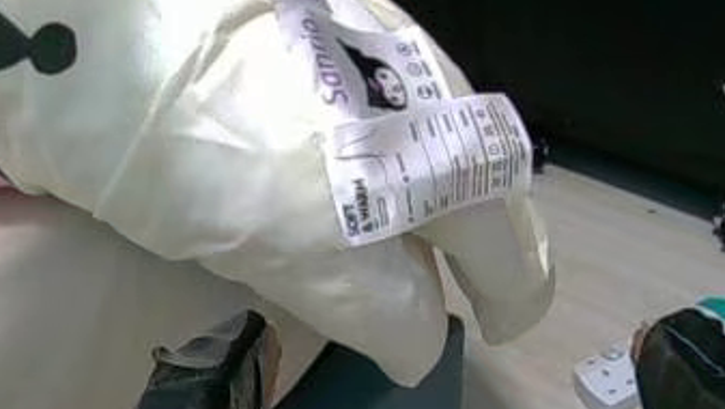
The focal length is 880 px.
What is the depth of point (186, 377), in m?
0.085
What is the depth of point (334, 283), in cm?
38.1
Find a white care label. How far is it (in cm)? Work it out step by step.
Position in the image: (422, 164)
Edge pixels: (418, 108), (441, 213)
Apparent span = sqrt((441 - 418)^2 + (213 - 108)^2) = 107 px
True span: about 4.6 cm
Distance from the camera = focal length * true span / apparent span = 880 * 4.6 / 107 = 37.8 cm
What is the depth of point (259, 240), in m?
0.359
